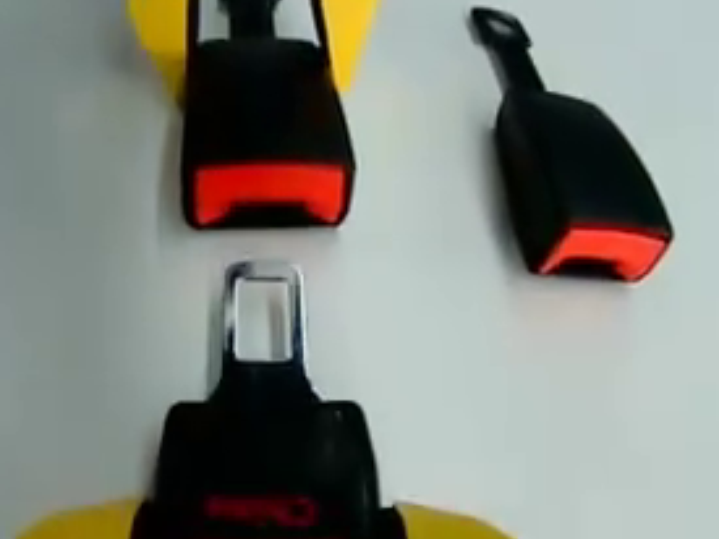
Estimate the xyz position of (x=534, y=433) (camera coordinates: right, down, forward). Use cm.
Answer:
(5.3, 4.7, 15.2)

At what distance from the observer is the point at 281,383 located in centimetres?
13.1

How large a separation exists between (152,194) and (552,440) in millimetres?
146

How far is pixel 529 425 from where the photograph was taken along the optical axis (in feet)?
0.500

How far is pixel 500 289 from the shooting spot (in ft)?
0.573

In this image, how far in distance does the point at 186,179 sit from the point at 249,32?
3.79 inches

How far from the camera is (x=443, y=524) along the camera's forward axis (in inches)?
3.91

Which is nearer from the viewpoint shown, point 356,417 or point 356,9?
point 356,417

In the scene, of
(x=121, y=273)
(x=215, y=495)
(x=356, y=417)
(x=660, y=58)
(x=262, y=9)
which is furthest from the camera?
(x=660, y=58)

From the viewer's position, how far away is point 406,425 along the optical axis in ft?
0.477

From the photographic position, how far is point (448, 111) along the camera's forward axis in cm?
21.5

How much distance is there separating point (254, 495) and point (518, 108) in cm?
15.5

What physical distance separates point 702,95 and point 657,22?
0.253ft

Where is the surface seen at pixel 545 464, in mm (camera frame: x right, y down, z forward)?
(56, 55, 147)

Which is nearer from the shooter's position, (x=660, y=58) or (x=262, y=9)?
(x=262, y=9)

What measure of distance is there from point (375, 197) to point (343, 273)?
3.2 centimetres

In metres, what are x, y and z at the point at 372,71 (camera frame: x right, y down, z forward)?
(0.008, -0.081, 0.220)

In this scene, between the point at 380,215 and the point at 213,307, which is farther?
the point at 380,215

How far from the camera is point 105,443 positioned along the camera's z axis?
0.412ft

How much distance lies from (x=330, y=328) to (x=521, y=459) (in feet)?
0.220

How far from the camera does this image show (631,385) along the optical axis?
0.545ft

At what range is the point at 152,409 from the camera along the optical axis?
5.25 inches

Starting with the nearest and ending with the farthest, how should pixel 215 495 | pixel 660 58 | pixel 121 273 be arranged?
pixel 215 495 < pixel 121 273 < pixel 660 58
